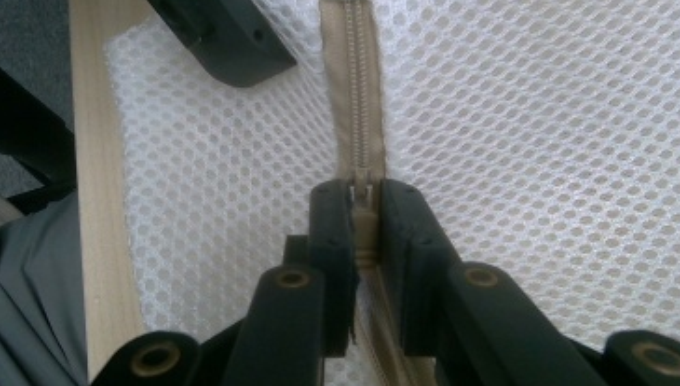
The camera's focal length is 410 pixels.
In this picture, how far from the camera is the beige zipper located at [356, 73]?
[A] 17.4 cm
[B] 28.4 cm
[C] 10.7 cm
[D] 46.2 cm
[C] 10.7 cm
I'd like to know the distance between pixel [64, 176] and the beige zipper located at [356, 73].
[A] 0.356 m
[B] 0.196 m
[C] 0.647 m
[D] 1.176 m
[A] 0.356 m
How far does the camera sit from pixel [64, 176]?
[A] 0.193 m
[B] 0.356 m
[B] 0.356 m
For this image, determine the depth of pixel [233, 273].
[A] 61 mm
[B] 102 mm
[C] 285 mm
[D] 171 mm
[B] 102 mm
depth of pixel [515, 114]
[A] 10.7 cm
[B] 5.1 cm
[A] 10.7 cm
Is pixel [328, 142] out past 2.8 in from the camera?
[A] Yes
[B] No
[A] Yes
